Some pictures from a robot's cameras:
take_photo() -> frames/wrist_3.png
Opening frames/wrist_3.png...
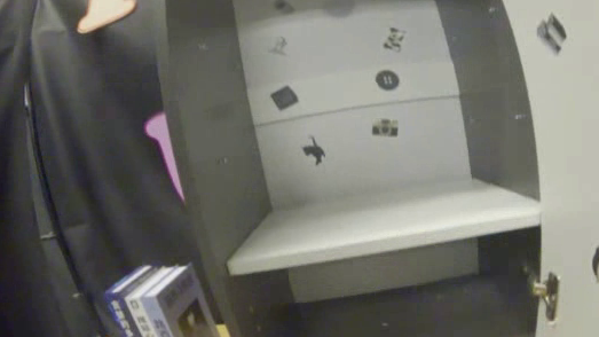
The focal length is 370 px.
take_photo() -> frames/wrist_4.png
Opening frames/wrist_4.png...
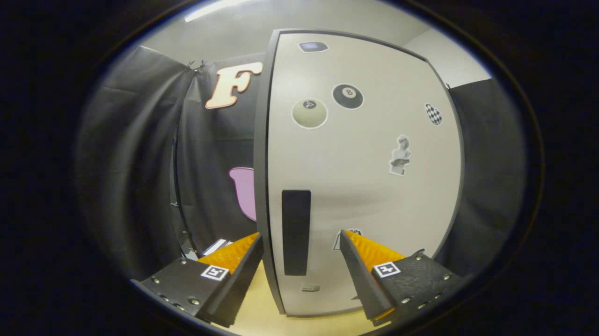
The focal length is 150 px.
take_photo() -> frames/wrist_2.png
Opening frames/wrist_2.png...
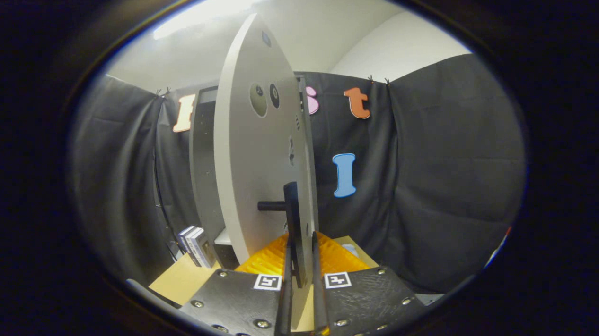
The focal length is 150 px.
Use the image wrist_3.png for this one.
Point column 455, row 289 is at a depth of 53.9 centimeters.
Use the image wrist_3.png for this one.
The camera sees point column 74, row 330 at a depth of 84.7 centimeters.
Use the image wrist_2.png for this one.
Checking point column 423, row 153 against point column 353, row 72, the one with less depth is point column 423, row 153.
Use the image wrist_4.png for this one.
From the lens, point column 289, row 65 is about 17.0 centimeters away.
